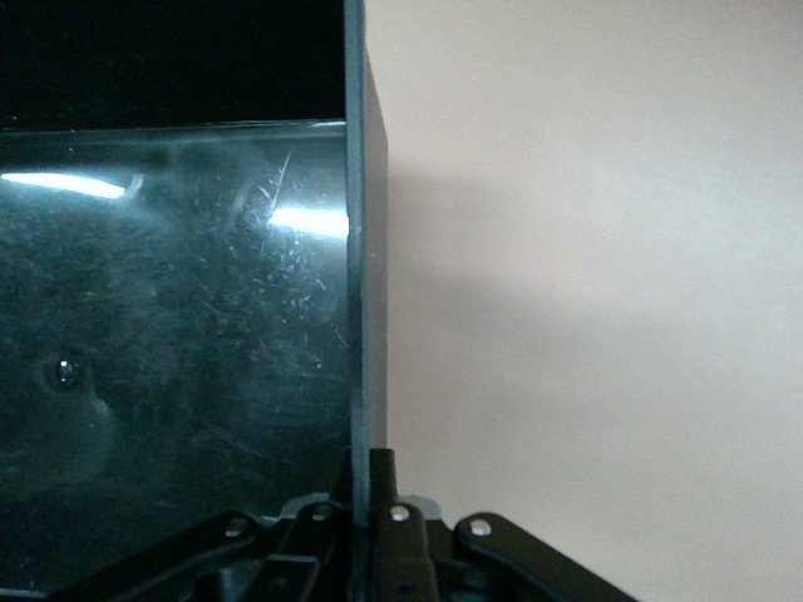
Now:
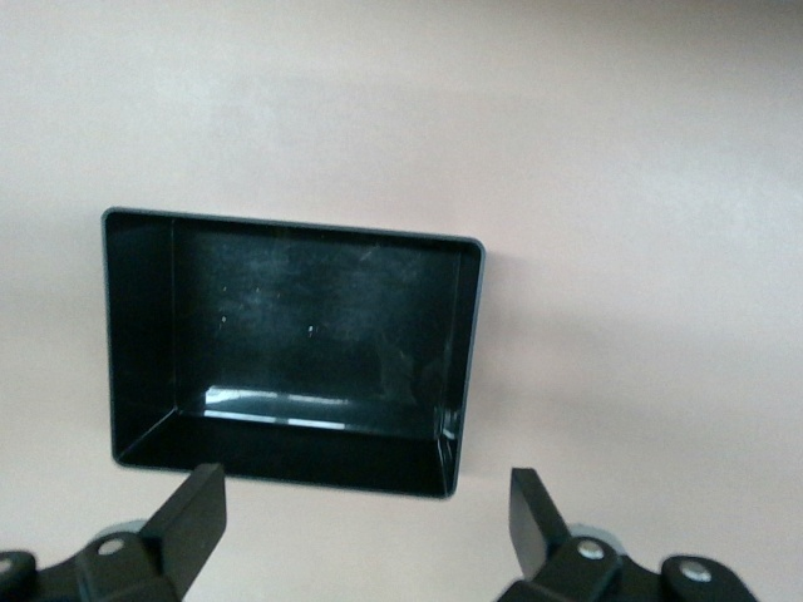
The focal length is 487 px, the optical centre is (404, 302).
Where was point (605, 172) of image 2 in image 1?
[750, 208]
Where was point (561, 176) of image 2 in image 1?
[690, 208]
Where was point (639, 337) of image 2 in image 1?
[761, 446]
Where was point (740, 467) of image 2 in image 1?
out of view
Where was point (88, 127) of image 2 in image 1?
out of view
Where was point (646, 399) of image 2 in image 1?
[759, 529]
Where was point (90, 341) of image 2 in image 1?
out of view
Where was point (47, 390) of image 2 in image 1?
out of view
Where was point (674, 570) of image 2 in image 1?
on the gripper
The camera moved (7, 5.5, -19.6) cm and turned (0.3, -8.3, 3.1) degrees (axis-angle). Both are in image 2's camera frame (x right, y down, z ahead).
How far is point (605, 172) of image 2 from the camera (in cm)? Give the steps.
In image 1: (750, 208)
Lens distortion: small
With the camera's turn undone = (750, 208) rotated by (-0.3, 8.3, -3.1) degrees = (862, 176)
Parallax in x = 862 - 605 = 257 px
Pixels from centre = 862 - 404 = 458 px
Depth = (focal length × move right - pixels from centre × move ahead) / parallax = (487 × 7 - 458 × (-19.6)) / 257 = (3409 - (-8976.8)) / 257 = 12385.8 / 257 = 48.2 cm
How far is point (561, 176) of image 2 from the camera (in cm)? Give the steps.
In image 1: (690, 208)
Lens distortion: small
With the camera's turn undone = (690, 208) rotated by (-0.3, 8.3, -3.1) degrees = (788, 182)
Parallax in x = 788 - 561 = 227 px
Pixels from centre = 788 - 404 = 384 px
Depth = (focal length × move right - pixels from centre × move ahead) / parallax = (487 × 7 - 384 × (-19.6)) / 227 = (3409 - (-7526.4)) / 227 = 10935.4 / 227 = 48.2 cm
